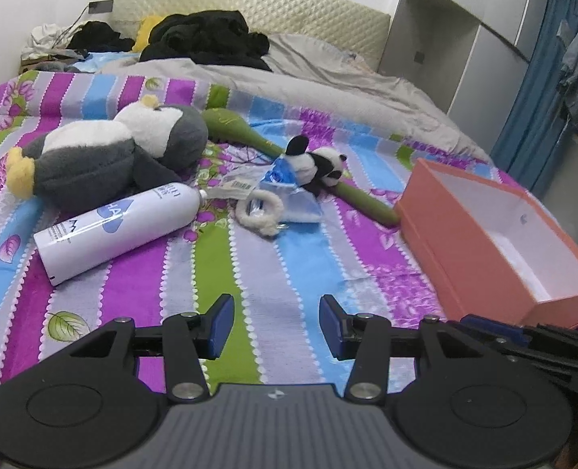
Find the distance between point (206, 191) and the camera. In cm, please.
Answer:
40.2 cm or so.
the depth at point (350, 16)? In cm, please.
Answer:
About 157.3 cm from the camera.
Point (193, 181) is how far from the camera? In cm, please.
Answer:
Looks like 43.2 cm.
